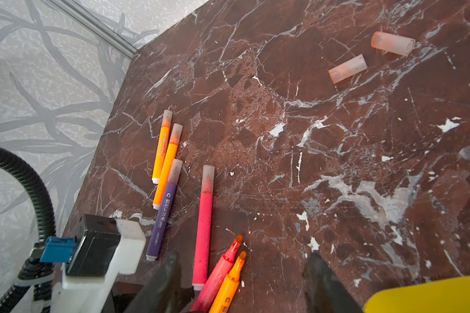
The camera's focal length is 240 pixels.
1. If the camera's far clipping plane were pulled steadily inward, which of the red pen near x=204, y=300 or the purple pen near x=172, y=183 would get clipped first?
the purple pen
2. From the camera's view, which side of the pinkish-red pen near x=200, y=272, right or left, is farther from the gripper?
left
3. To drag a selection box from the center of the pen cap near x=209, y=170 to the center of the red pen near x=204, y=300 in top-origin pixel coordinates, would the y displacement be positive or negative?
positive
